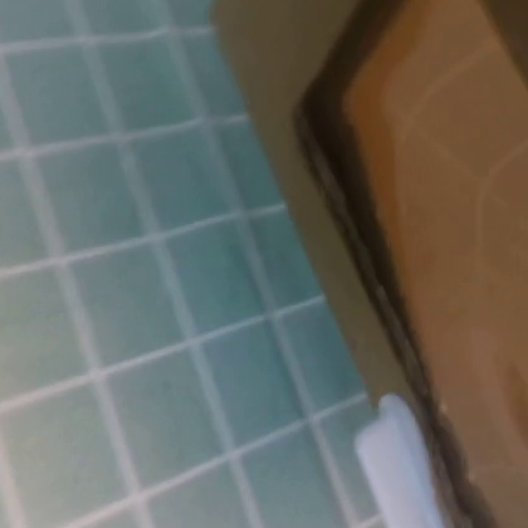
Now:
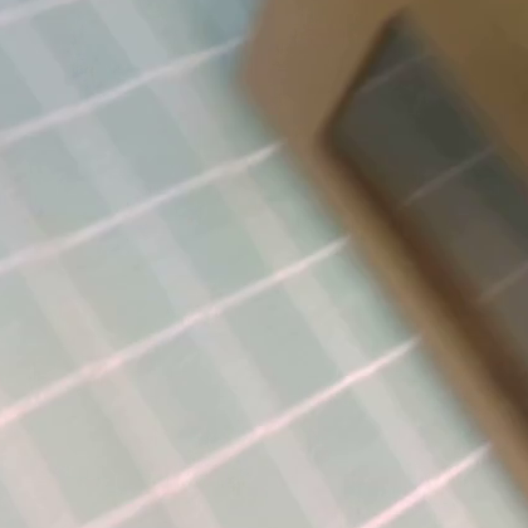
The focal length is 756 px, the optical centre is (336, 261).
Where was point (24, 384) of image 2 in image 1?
[204, 320]
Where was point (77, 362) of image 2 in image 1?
[241, 312]
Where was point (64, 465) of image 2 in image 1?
[229, 388]
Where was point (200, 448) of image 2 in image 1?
[324, 394]
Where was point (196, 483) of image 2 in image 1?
[321, 420]
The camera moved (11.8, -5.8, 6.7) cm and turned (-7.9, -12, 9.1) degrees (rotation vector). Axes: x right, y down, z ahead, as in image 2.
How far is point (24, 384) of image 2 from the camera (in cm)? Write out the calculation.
Same point in image 1: (204, 320)
Lens distortion: small
Without the rotation = (204, 320) rotated by (7.9, 12, -9.1) degrees = (366, 223)
Parallax in x = 366 − 24 = 342 px
Pixels from centre = 366 − 336 = 30 px
Depth = (focal length × move right − pixels from centre × move ahead) ÷ parallax = (756 × 11.8 − 30 × 6.7) ÷ 342 = (8920.8 − 201) ÷ 342 = 8719.8 ÷ 342 = 25.5 cm
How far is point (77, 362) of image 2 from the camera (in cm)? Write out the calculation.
Same point in image 1: (241, 312)
Lens distortion: small
Without the rotation = (241, 312) rotated by (7.9, 12, -9.1) degrees = (401, 209)
Parallax in x = 401 − 77 = 324 px
Pixels from centre = 401 − 336 = 65 px
Depth = (focal length × move right − pixels from centre × move ahead) ÷ parallax = (756 × 11.8 − 65 × 6.7) ÷ 324 = (8920.8 − 435.5) ÷ 324 = 8485.3 ÷ 324 = 26.2 cm
